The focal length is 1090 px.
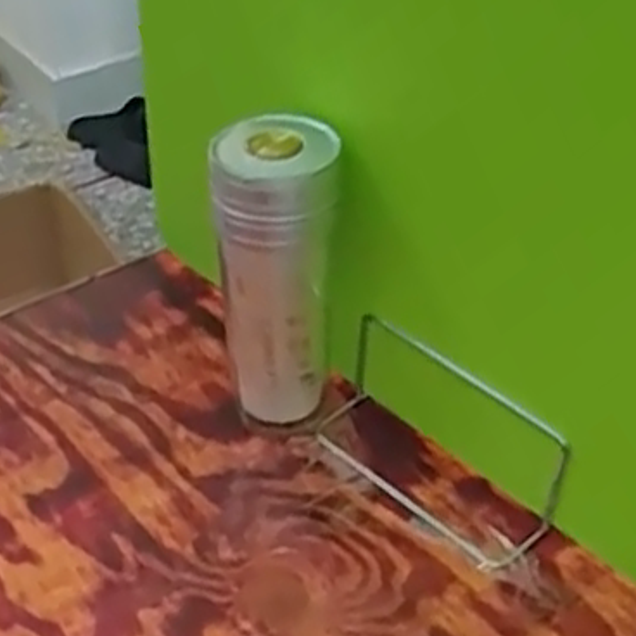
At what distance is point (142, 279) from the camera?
795 mm

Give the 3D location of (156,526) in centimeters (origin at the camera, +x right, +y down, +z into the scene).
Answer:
(-9.2, 11.9, 61.1)

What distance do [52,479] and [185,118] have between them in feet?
0.86

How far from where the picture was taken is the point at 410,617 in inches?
22.80

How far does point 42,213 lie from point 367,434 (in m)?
0.62

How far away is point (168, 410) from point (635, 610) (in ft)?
0.98

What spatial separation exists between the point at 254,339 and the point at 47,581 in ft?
0.59

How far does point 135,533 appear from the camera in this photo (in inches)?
23.97

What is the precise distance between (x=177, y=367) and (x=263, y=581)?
0.602ft

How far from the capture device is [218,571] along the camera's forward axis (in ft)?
1.94

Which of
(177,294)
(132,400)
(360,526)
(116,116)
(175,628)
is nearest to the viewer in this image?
(175,628)

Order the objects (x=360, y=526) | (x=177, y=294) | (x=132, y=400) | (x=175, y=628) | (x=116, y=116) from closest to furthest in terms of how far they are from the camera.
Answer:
(x=175, y=628) → (x=360, y=526) → (x=132, y=400) → (x=177, y=294) → (x=116, y=116)

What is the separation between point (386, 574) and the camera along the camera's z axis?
1.966ft

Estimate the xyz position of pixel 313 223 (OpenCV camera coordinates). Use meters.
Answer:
(-0.002, -0.049, 0.573)

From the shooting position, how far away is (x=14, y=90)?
205.2cm

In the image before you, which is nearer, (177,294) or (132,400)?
(132,400)

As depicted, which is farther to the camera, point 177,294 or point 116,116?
point 116,116

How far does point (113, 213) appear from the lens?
1.92m

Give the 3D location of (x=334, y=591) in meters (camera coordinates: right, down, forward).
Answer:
(0.009, 0.149, 0.587)

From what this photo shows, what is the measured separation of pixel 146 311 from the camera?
749 mm

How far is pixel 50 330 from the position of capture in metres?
0.74

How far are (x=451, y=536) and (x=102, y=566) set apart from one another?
0.650ft

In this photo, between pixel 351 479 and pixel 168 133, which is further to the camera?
pixel 168 133
